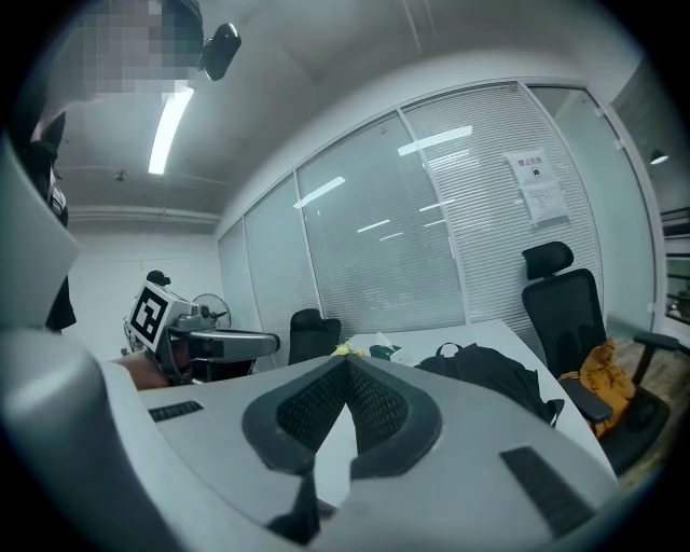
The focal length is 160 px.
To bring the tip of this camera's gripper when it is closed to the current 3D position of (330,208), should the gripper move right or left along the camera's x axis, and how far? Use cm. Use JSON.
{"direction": "left", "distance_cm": 11.6}

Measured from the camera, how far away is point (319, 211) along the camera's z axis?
1.322 meters

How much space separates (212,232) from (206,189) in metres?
0.803

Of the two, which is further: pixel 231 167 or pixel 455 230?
pixel 231 167

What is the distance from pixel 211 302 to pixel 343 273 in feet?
7.493

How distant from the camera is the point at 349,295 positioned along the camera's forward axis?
123.3cm

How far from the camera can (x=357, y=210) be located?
1.152m

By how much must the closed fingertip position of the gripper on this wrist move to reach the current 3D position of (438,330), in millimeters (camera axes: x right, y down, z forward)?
(568, 287, 776)

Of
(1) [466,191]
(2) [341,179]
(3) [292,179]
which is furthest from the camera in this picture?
(3) [292,179]

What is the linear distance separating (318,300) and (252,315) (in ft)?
3.948

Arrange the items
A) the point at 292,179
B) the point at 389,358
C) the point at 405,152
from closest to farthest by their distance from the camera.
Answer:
the point at 389,358 → the point at 405,152 → the point at 292,179

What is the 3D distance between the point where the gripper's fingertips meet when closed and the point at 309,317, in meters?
1.156

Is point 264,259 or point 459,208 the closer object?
point 459,208

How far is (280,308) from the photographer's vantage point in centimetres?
165.1

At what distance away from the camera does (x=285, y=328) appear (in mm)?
1640

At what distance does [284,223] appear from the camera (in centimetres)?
155.0

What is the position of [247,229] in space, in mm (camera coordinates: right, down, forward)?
(-1292, -598, 1918)

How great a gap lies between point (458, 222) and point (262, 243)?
1876 mm

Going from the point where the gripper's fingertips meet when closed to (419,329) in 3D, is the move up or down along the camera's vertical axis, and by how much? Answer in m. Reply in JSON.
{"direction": "down", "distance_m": 0.307}

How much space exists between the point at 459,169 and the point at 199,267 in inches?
139.34

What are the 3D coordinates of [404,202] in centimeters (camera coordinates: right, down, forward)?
(38.6, -47.3, 97.9)

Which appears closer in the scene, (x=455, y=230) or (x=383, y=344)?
(x=383, y=344)

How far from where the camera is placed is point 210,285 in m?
2.310

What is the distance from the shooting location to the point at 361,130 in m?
1.067

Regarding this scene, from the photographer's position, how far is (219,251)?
245.5 cm

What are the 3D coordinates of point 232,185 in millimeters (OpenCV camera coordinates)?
(-1798, -1406, 2094)

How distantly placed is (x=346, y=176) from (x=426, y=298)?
3.516 feet
